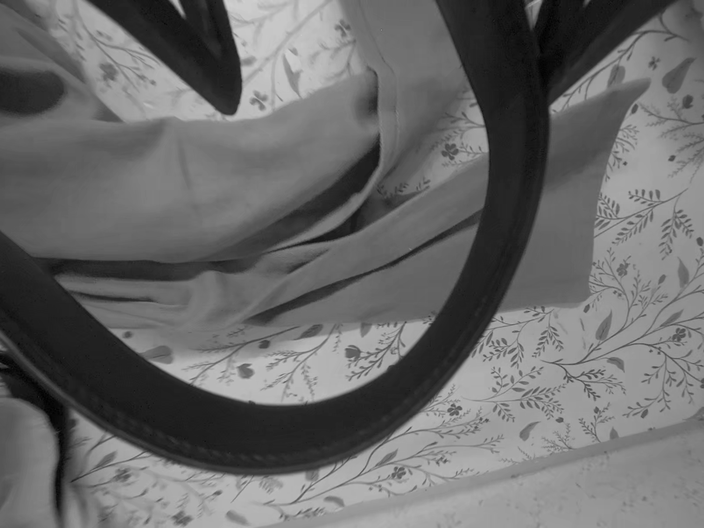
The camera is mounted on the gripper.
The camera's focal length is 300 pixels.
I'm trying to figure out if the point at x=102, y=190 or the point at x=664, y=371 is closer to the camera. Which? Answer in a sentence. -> When the point at x=102, y=190 and the point at x=664, y=371 are compared by distance to the camera, the closer is the point at x=102, y=190.
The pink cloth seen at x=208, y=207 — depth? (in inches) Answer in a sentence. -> The image puts the pink cloth seen at x=208, y=207 at a depth of 8.3 inches.
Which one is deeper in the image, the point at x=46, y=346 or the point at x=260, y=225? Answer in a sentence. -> From the camera's viewpoint, the farther of the point at x=260, y=225 and the point at x=46, y=346 is the point at x=260, y=225.
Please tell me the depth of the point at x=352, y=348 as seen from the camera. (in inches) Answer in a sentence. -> The estimated depth of the point at x=352, y=348 from the camera is 11.5 inches.
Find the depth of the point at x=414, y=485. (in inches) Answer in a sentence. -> The point at x=414, y=485 is at a depth of 12.8 inches.
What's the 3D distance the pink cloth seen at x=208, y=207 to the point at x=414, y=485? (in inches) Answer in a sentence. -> The actual distance between the pink cloth seen at x=208, y=207 and the point at x=414, y=485 is close to 13.3 inches.
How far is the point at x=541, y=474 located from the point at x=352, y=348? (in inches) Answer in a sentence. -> The point at x=352, y=348 lies at a distance from the point at x=541, y=474 of about 11.1 inches.
